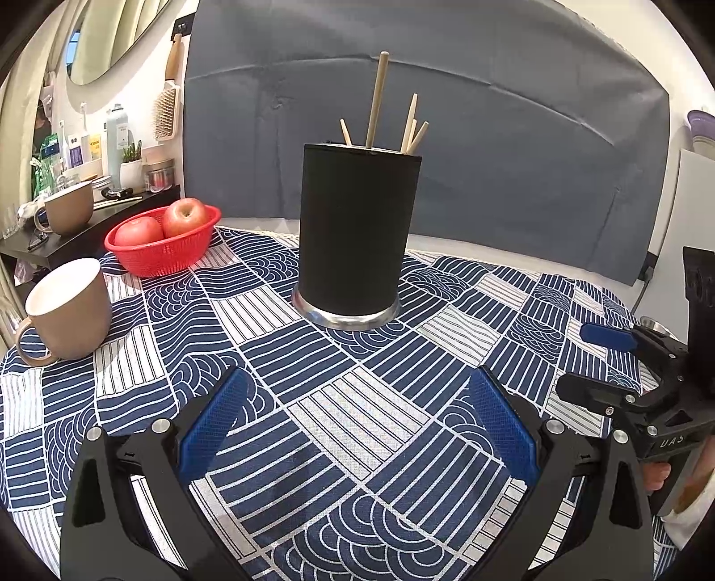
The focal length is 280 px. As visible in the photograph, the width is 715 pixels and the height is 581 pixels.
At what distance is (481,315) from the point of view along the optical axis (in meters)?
0.303

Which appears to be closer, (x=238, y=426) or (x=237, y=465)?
(x=237, y=465)

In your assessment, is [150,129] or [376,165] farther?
[150,129]

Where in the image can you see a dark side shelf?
(58, 242)

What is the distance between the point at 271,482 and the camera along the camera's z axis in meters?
0.126

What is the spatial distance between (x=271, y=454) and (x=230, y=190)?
1.610ft

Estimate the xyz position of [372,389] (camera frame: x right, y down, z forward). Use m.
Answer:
(0.013, 0.076, 0.200)

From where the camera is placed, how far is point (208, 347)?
0.691 feet

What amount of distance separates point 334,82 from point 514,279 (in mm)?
447

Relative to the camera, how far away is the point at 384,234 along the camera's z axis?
22.7cm

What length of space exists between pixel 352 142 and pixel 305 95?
0.397ft

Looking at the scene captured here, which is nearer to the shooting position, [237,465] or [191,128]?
[237,465]

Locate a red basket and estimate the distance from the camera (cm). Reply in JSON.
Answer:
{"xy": [166, 250], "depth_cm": 26.3}

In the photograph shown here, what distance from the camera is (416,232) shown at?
49.4 cm

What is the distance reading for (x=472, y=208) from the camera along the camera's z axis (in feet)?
1.495

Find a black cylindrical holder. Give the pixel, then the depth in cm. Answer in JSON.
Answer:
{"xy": [358, 228], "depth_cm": 21.6}

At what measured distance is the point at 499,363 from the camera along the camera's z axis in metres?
0.234

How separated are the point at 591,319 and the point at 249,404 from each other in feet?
1.602

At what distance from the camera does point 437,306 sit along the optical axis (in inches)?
12.22

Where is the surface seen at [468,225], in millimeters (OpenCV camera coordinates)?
(210, -122, 474)

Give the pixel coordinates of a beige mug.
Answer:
(72, 304)
